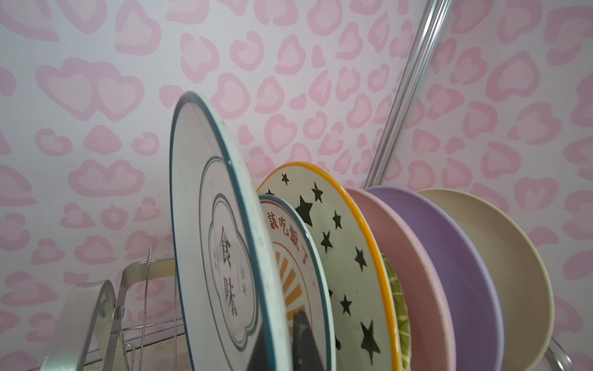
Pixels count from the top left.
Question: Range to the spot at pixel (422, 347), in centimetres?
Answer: 15.8 centimetres

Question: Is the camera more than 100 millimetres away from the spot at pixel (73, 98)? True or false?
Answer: true

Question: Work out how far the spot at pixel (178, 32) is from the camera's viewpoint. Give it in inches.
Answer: 13.8 inches

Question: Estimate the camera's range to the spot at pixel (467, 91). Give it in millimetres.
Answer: 506 millimetres

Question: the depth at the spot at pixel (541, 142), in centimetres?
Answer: 42.2 centimetres

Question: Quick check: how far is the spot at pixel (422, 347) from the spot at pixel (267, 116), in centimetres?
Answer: 40.9 centimetres

